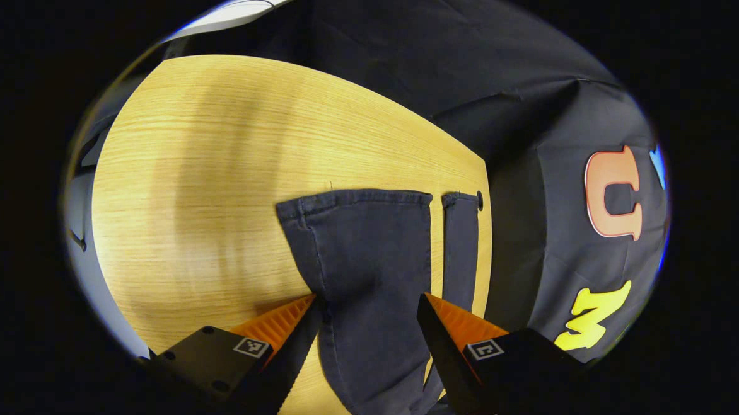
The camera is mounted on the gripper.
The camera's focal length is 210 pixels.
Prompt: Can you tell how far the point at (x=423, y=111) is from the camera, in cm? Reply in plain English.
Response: I'd estimate 63.7 cm.

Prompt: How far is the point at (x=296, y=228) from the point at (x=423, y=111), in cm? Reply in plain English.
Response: 68.8 cm or so.

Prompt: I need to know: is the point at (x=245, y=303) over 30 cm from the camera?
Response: Nope

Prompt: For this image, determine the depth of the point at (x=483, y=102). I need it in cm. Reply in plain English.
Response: About 51.3 cm from the camera.

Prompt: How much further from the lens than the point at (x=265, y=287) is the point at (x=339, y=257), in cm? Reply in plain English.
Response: That's about 4.2 cm.

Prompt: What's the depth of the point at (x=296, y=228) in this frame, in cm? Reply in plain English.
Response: Roughly 14.5 cm from the viewpoint.

